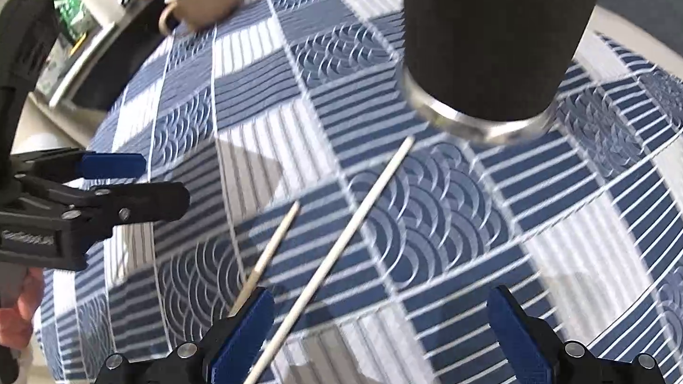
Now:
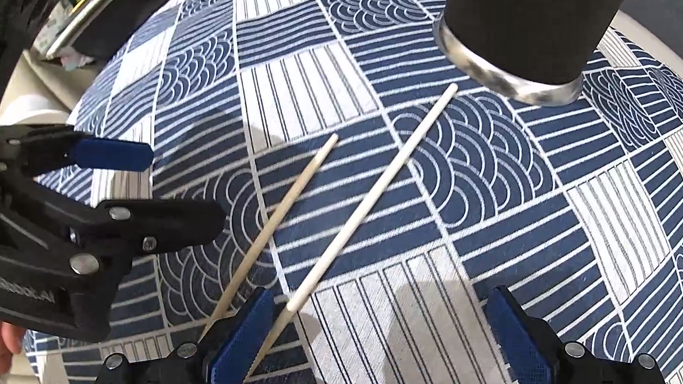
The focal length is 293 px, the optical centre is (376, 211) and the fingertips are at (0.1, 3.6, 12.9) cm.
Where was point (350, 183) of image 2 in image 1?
[310, 250]
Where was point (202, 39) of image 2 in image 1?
[186, 96]
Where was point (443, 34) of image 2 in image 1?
[404, 77]
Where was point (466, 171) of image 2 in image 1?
[417, 230]
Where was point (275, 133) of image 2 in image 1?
[248, 201]
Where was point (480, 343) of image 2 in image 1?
out of view
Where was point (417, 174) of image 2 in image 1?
[370, 236]
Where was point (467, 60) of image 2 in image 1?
[427, 106]
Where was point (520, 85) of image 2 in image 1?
[481, 128]
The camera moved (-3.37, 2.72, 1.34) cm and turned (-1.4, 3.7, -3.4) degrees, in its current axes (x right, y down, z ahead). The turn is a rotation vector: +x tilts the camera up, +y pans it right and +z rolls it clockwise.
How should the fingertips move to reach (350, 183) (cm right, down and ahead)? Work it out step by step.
Same point in image 1: (310, 250)
Lens distortion: small
Without the rotation = (310, 250) rotated by (1.4, -3.7, 3.4) degrees = (288, 239)
Shift in x = 288 - 350 = -62 px
Pixels from centre = 288 - 376 = -88 px
Depth = (focal length · move right - pixels from centre · move ahead) / shift = (293 · (-3.37) - (-88) · 1.34) / (-62) = (-987.41 - (-117.92)) / (-62) = -869.49 / (-62) = 14.0 cm
Right of the camera = (x - centre x) · depth / focal length = (350 - 376) · 14.0 / 293 = -1.2 cm
Down from the camera = (y - centre y) · depth / focal length = (183 - 211) · 14.0 / 293 = -1.3 cm
Offset = (right, down, depth) - fingertips = (-1.2, -1.3, 14.0) - (0.1, 3.6, 12.9) = (-1.3, -4.9, 1.1) cm
Would closing now pinch that exact spot? no
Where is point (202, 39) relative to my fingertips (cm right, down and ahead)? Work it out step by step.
Same point in image 1: (186, 96)
Lens distortion: significant, but it mostly cancels in the depth
Without the rotation = (186, 96) rotated by (1.4, -3.7, 3.4) degrees = (164, 70)
Shift in x = 164 - 202 = -38 px
Pixels from centre = 164 - 376 = -212 px
Depth = (focal length · move right - pixels from centre · move ahead) / shift = (293 · (-3.37) - (-212) · 1.34) / (-38) = (-987.41 - (-284.08)) / (-38) = -703.33 / (-38) = 18.5 cm
Right of the camera ≈ -15.0 cm
Down from the camera ≈ -14.9 cm
Offset = (right, down, depth) - fingertips = (-15.0, -14.9, 18.5) - (0.1, 3.6, 12.9) = (-15.1, -18.5, 5.6) cm
Would closing now pinch that exact spot? no
